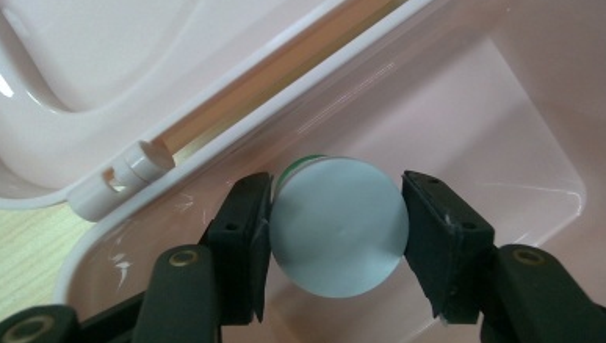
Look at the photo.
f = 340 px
Q1. Length of the straight line joining the small round container at (x=340, y=227) and the surface at (x=605, y=282)? No need to be exact. Spell it out.
A1. Six inches.

Q2. How much distance separates the camera from the small round container at (x=340, y=227)? No need to be exact. Spell it out.
A2. Four inches.

Q3. The surface at (x=96, y=119) or the surface at (x=340, y=337), farther from camera?
A3. The surface at (x=340, y=337).

Q4. From the camera, how far is the surface at (x=75, y=97)? No need to be exact. Spell it out.
A4. Four inches.

